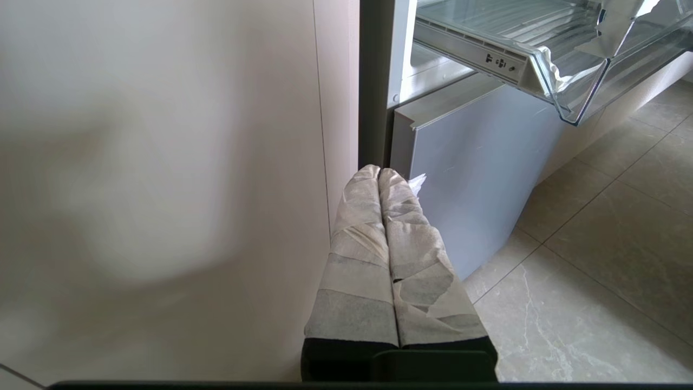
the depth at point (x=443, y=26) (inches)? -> About 19.0 inches.
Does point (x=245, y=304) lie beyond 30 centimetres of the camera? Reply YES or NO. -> YES.
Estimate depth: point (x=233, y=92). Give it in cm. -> About 38.5 centimetres.
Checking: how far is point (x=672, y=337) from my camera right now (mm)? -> About 1083 millimetres.
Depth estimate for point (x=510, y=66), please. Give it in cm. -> About 43.7 centimetres.
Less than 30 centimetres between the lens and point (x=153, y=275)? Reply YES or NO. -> NO.
